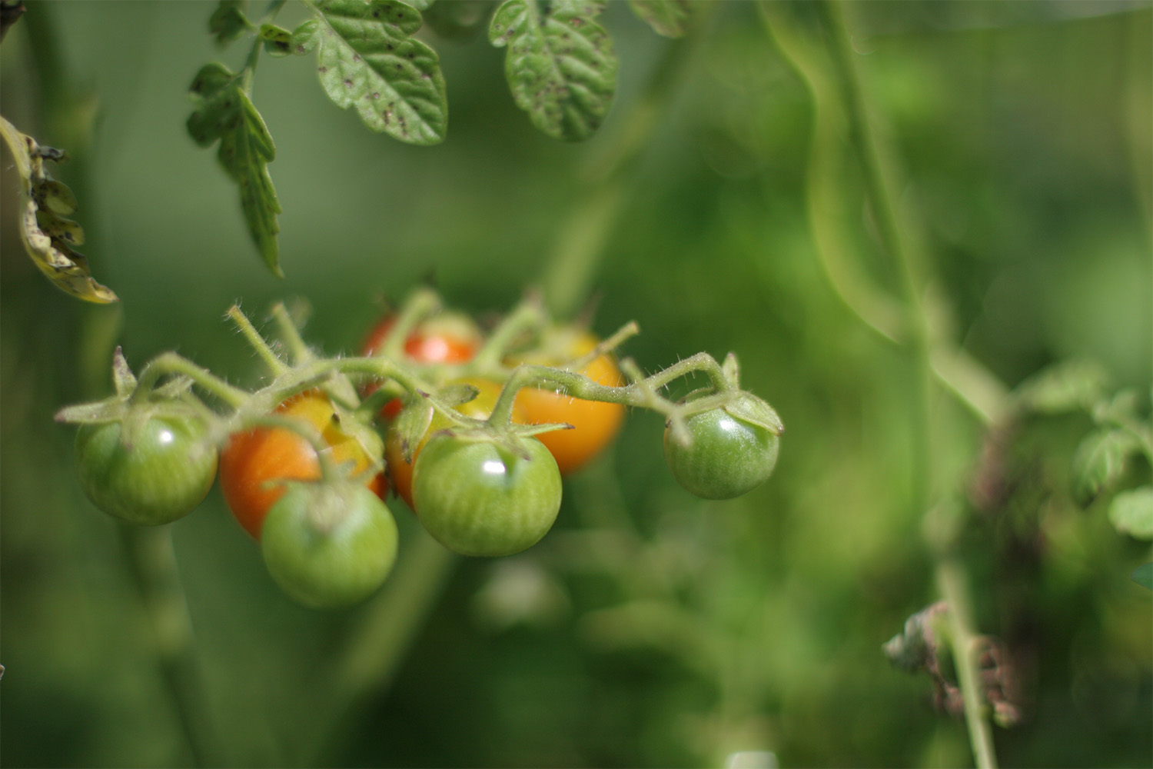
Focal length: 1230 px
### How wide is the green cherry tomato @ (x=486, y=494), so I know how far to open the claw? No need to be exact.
1 inch.

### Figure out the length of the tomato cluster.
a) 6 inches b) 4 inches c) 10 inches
b

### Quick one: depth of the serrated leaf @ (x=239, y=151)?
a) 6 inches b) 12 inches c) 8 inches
c

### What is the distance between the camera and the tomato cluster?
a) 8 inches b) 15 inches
a

